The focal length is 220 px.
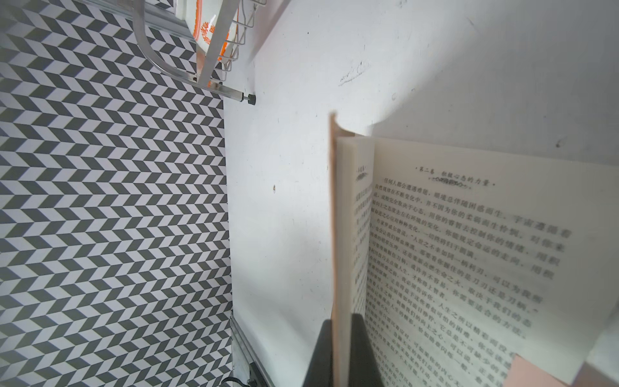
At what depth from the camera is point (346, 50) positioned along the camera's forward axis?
7.43 inches

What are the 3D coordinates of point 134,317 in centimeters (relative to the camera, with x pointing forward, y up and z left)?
(51.9, -26.7, 43.4)

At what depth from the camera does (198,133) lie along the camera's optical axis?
581 millimetres

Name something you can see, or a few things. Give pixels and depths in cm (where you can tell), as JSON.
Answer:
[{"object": "cover", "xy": [334, 234]}, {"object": "printed page", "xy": [469, 251], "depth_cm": 11.9}]

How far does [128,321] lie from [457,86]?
73.1 cm

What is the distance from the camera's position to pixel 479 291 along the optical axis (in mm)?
116

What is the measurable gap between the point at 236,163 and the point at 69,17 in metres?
0.409

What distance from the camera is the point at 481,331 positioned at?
11.7 cm

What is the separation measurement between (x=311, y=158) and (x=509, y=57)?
17.1 cm

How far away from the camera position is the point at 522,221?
10.1 centimetres

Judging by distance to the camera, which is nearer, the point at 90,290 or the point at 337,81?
the point at 337,81

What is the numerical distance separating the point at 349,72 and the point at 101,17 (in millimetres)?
614

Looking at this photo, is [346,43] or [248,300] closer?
[346,43]

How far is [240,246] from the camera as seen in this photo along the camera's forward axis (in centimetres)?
51.0

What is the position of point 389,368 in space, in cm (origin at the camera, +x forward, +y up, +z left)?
(16.7, -12.3, -5.7)

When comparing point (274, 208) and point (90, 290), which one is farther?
point (90, 290)

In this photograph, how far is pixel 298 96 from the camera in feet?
0.840

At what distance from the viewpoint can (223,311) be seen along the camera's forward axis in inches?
25.28
